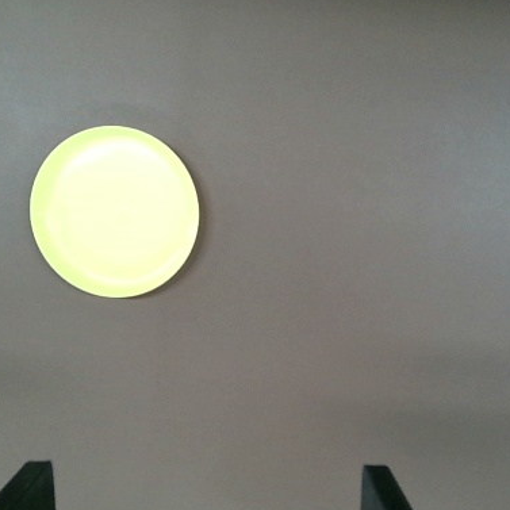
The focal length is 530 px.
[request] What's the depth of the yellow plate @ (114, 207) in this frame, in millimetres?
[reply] I'd estimate 582 millimetres.
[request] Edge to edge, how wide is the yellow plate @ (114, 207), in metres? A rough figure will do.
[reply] I'd put it at 0.18 metres.
